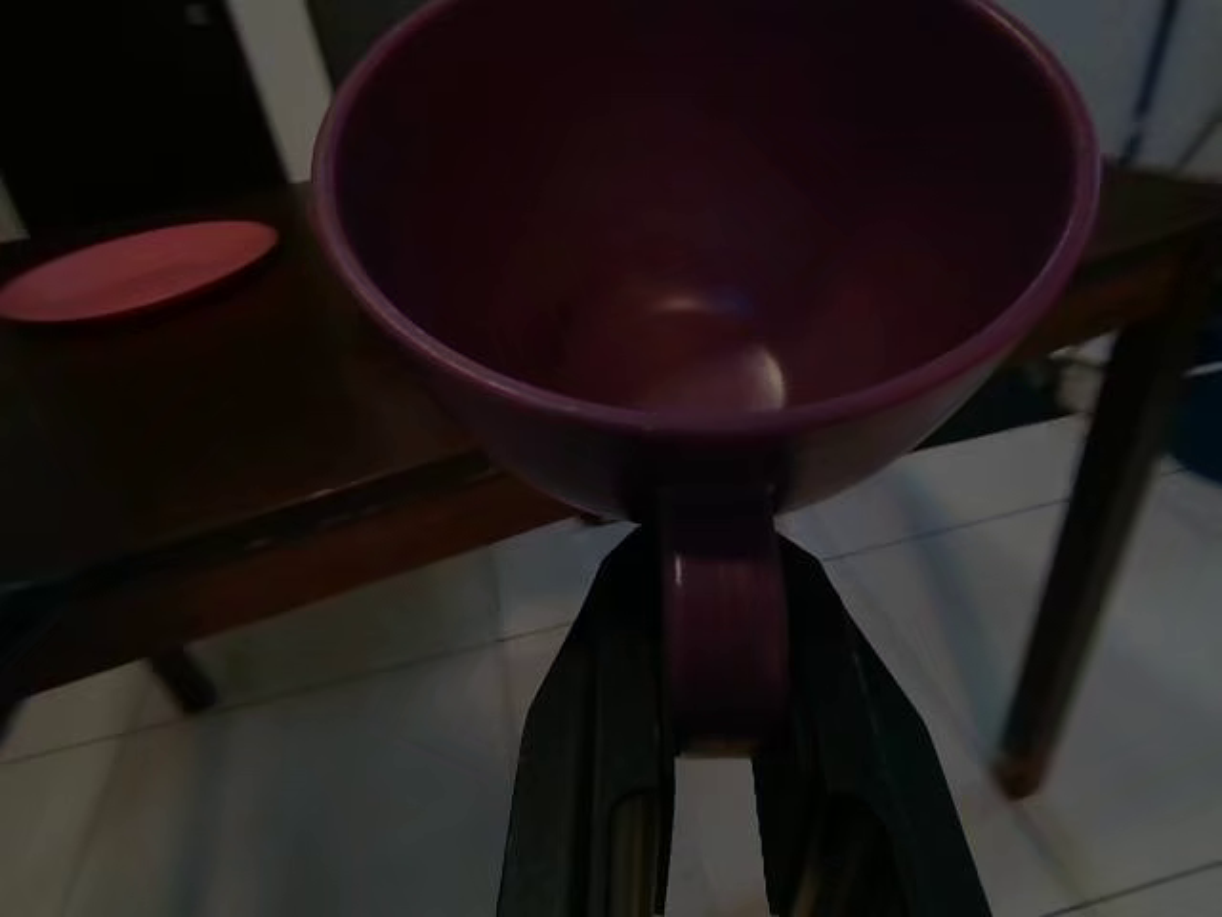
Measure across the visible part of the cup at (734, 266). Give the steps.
Physical size ≈ 7.7 cm
Opposite edges: (489, 450), (1035, 42)
Apparent size = sqrt((1035 - 489)^2 + (450 - 42)^2) = 682 px
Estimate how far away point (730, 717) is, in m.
0.071
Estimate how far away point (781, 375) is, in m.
0.149
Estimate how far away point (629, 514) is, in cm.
9.1
